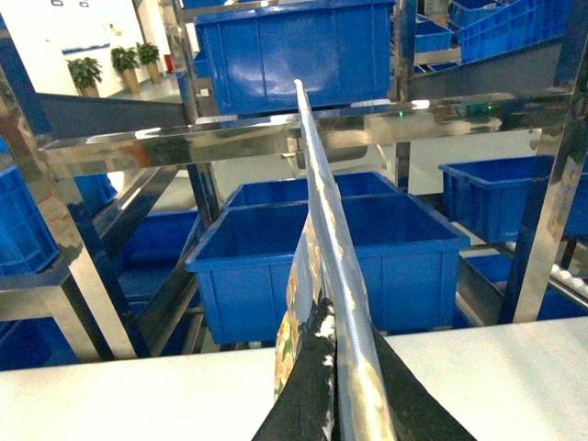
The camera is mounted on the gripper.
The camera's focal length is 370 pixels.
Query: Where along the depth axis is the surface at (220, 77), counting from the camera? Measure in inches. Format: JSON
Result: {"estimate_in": 27.0}
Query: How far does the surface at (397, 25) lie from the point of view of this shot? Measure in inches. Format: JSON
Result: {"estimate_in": 40.2}
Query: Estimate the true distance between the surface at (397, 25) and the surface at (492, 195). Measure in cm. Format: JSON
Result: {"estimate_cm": 53.4}
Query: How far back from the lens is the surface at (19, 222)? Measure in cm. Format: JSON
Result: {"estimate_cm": 58.4}
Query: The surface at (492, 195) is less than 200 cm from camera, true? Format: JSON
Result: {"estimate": true}
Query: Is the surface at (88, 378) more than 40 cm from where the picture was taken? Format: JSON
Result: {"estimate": true}
